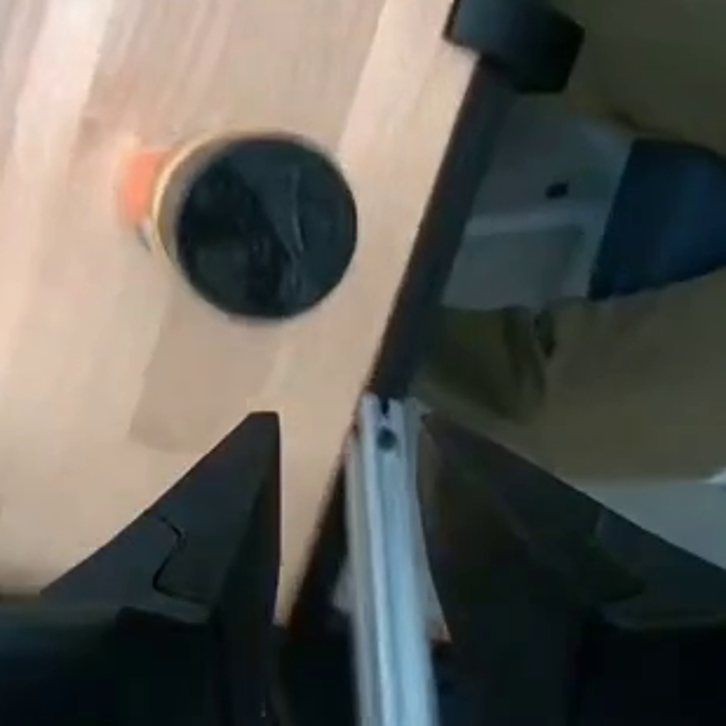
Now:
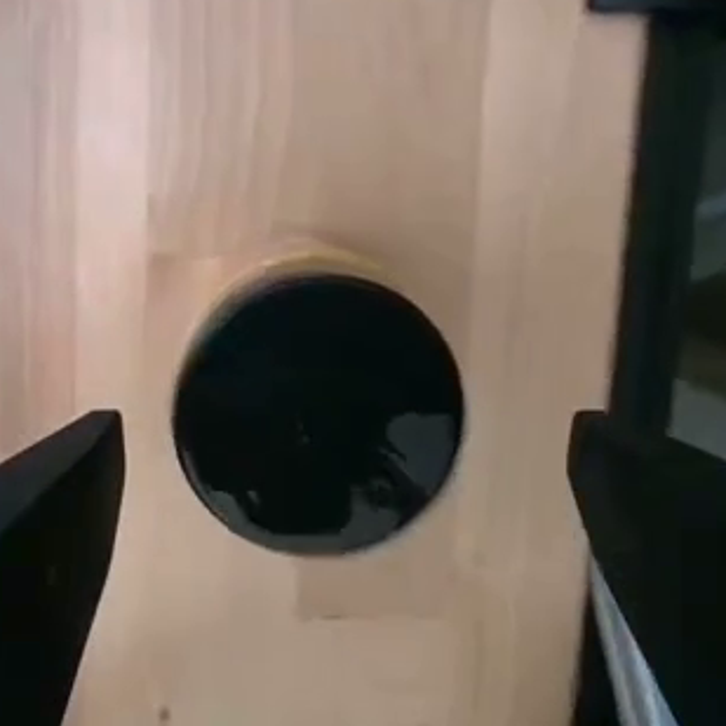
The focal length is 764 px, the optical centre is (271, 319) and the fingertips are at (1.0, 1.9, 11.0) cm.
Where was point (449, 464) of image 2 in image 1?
[338, 275]
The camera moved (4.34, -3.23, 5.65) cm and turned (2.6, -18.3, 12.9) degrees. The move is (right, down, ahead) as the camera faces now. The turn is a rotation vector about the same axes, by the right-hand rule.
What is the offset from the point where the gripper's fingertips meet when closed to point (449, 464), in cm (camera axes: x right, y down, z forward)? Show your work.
Same point in image 1: (338, 275)
Lens distortion: small
With the camera's turn undone = (338, 275) rotated by (-2.6, 18.3, -12.9) degrees = (589, 264)
Disparity in y = 264 - 464 = -200 px
Pixels from centre = 264 - 319 = -55 px
Depth = (focal length × move down - pixels from centre × move ahead) / disparity = (764 × (-3.23) - (-55) × 5.65) / (-200) = (-2467.72 - (-310.75)) / (-200) = -2156.97 / (-200) = 10.8 cm
Right of the camera = (x - centre x) × depth / focal length = (449 - 271) × 10.8 / 764 = 2.5 cm
Down from the camera = (y - centre y) × depth / focal length = (464 - 319) × 10.8 / 764 = 2.0 cm
From the fingertips = (right, down, depth) - fingertips = (2.5, 2.0, 10.8) - (1.0, 1.9, 11.0) = (1.5, 0.1, -0.2) cm
Between the fingers? yes
